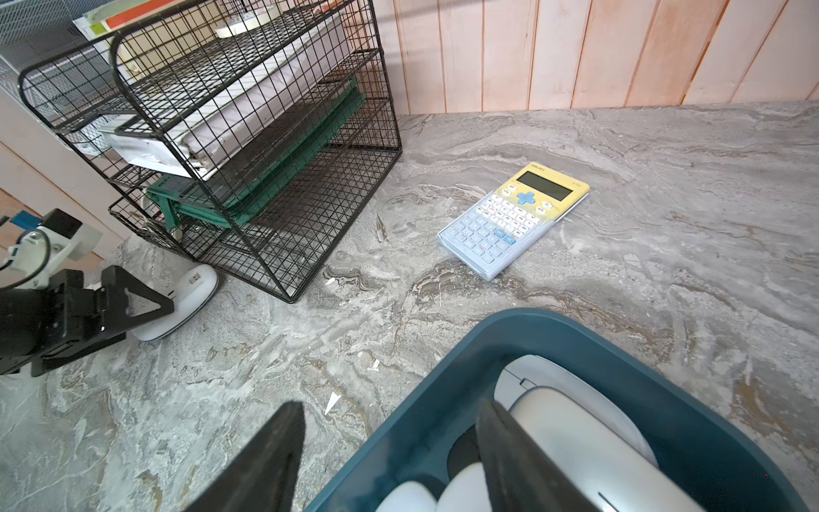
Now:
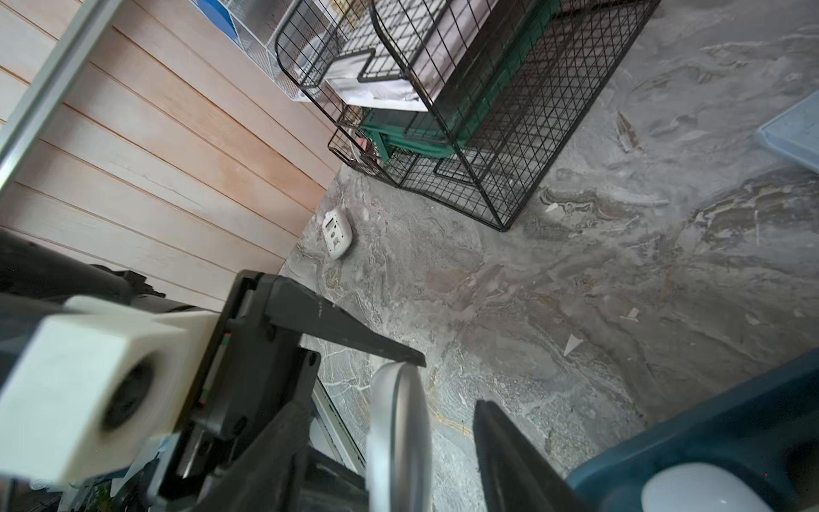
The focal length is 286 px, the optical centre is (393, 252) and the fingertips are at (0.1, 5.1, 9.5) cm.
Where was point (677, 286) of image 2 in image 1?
[401, 338]
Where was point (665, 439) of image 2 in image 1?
[363, 456]
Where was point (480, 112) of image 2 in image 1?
[269, 193]
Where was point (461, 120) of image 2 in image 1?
[251, 197]
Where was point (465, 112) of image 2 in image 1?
[253, 190]
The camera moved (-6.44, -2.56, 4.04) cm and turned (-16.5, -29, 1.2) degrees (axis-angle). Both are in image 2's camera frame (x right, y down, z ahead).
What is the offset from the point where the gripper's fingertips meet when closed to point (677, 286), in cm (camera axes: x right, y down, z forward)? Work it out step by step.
Same point in image 1: (401, 338)
Lens distortion: small
Without the rotation = (401, 338) rotated by (16.5, 29, -1.2) degrees = (560, 256)
Disparity in x = 560 - 677 = -117 px
Pixels from centre = 560 - 393 = 167 px
Depth = (focal length * move right - pixels from centre * move ahead) / disparity = (286 * (-6.44) - 167 * 4.04) / (-117) = (-1841.84 - 674.68) / (-117) = -2516.52 / (-117) = 21.5 cm
Right of the camera ~ 21.4 cm
Down from the camera ~ 2.4 cm
Offset = (right, down, depth) - fingertips = (21.4, 2.4, 21.5) - (0.1, 5.1, 9.5) = (21.3, -2.7, 12.0) cm
Would closing now pinch that exact spot? no
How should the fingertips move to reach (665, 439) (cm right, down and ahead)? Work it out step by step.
Same point in image 1: (363, 456)
Lens distortion: small
Without the rotation = (363, 456) rotated by (16.5, 29, -1.2) degrees = (512, 359)
Disparity in x = 512 - 665 = -153 px
Pixels from centre = 512 - 393 = 119 px
Depth = (focal length * move right - pixels from centre * move ahead) / disparity = (286 * (-6.44) - 119 * 4.04) / (-153) = (-1841.84 - 480.76) / (-153) = -2322.6 / (-153) = 15.2 cm
Right of the camera ~ 14.5 cm
Down from the camera ~ 9.3 cm
Offset = (right, down, depth) - fingertips = (14.5, 9.3, 15.2) - (0.1, 5.1, 9.5) = (14.4, 4.2, 5.7) cm
Would closing now pinch that exact spot? no
